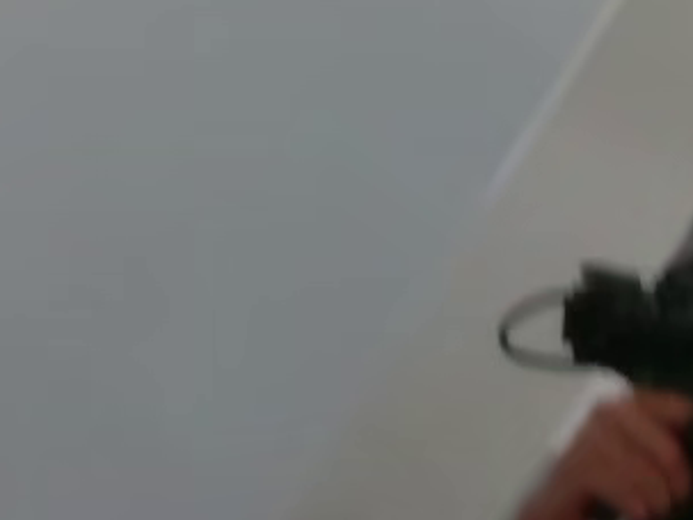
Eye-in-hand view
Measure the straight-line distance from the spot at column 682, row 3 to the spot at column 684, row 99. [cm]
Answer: 11.1 centimeters
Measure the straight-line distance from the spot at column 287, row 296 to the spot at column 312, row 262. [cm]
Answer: 2.2 centimeters
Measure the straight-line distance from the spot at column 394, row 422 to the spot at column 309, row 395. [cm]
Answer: 81.7 centimeters
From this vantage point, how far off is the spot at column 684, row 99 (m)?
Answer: 1.644 meters
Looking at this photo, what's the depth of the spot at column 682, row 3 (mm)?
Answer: 1665 millimeters
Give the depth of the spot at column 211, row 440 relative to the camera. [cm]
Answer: 68.9 centimeters
